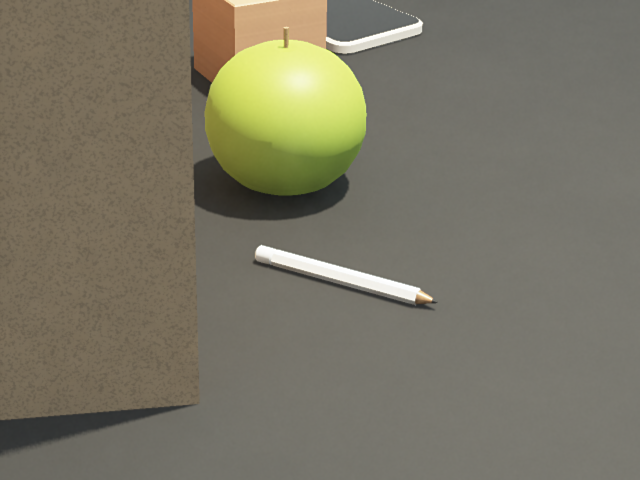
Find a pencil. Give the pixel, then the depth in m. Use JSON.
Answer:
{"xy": [342, 276], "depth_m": 0.657}

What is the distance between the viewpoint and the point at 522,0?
100.7 centimetres

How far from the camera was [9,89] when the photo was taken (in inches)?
19.84

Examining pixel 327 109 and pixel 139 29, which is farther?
pixel 327 109

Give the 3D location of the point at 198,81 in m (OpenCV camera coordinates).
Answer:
(-0.071, -0.093, 0.869)

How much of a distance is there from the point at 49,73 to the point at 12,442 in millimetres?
143

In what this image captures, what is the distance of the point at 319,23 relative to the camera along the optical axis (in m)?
0.845

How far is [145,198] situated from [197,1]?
0.350m

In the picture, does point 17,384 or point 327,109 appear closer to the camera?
point 17,384

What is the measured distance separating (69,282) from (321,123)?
0.193 m

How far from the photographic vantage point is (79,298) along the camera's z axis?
1.792 feet

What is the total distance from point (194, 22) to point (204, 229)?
0.206 m

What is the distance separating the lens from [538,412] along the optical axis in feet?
1.889

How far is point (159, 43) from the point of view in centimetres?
50.5

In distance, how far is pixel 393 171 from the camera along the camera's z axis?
2.512ft

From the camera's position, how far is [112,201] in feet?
1.739

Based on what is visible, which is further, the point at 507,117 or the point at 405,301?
the point at 507,117

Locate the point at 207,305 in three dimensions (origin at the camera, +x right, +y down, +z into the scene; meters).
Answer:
(-0.049, 0.028, 0.643)
